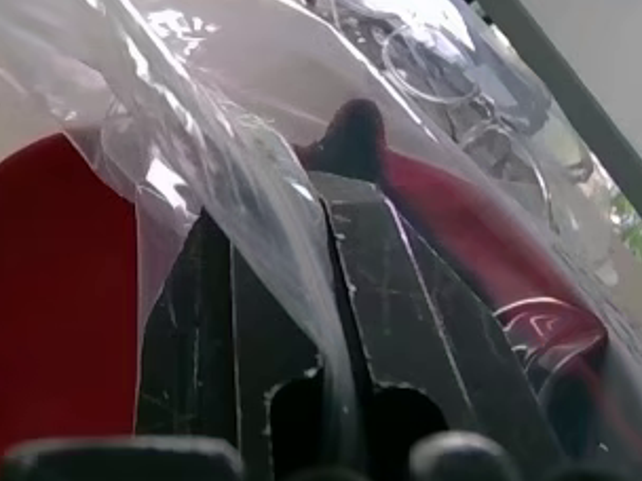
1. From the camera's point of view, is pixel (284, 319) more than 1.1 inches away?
Yes
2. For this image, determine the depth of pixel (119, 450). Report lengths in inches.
2.4
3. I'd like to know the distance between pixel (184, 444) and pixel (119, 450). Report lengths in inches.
0.2
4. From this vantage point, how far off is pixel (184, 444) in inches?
2.5
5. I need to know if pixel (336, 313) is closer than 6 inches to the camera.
Yes
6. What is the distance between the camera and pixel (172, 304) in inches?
2.9
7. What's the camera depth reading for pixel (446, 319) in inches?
2.8
